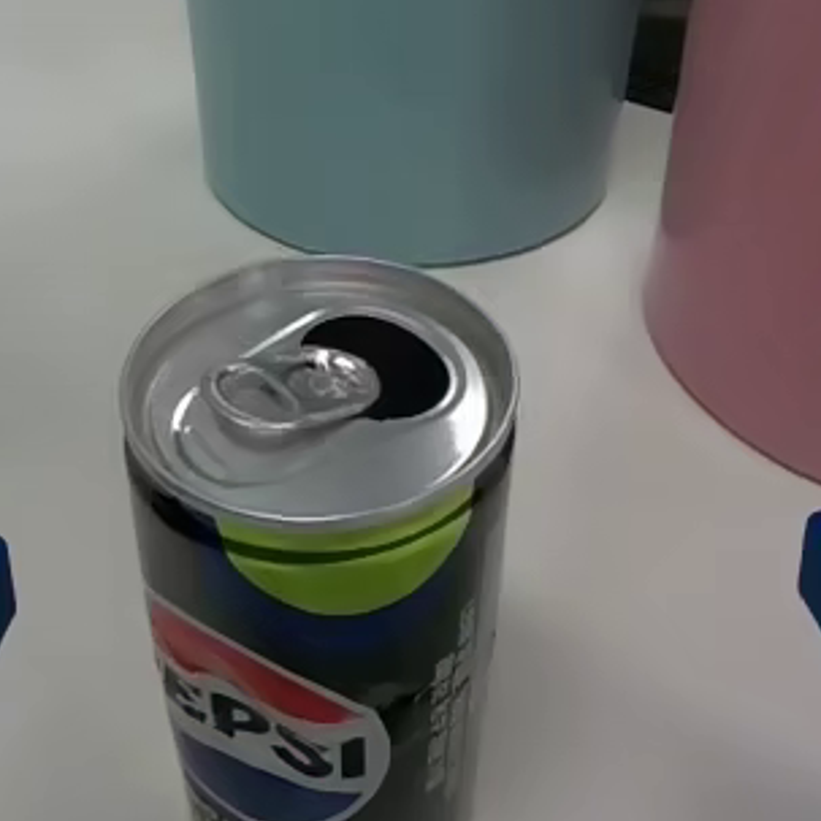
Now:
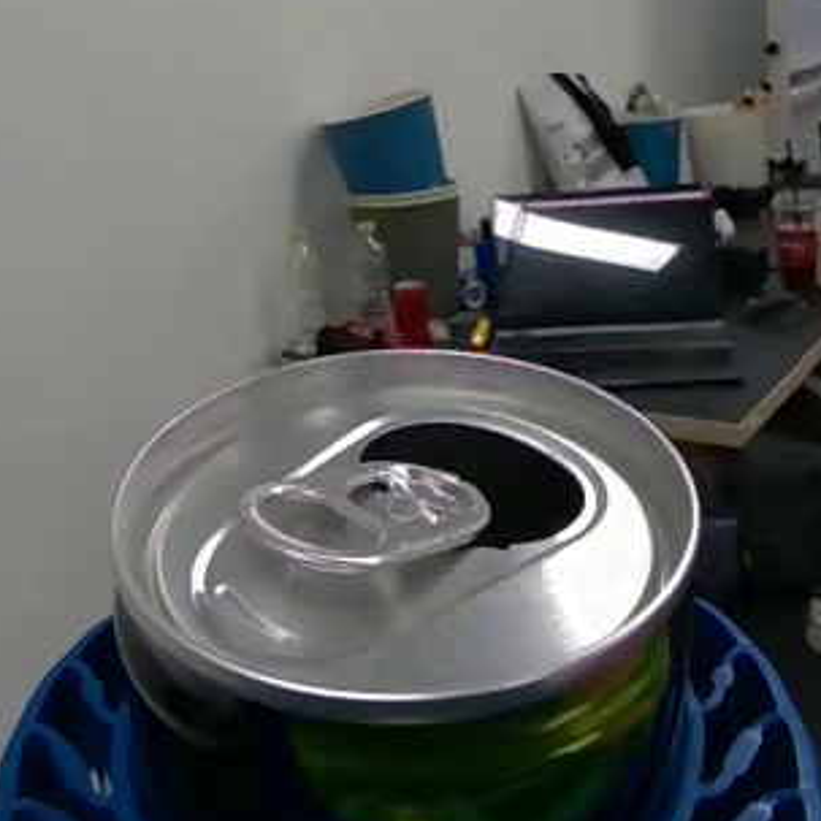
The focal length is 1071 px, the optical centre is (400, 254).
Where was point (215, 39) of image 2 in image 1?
out of view
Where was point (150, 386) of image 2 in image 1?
out of view
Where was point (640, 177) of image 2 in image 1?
out of view
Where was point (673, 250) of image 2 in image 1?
out of view
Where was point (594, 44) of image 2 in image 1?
out of view
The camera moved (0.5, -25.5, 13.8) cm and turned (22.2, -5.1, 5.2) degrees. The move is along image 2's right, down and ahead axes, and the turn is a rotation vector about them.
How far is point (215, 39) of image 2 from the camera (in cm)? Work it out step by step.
Match in image 1: out of view, so can't triangulate
Estimated depth ≈ 161.8 cm
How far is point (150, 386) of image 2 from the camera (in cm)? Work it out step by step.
Match in image 1: out of view, so can't triangulate
Estimated depth ≈ 154.8 cm
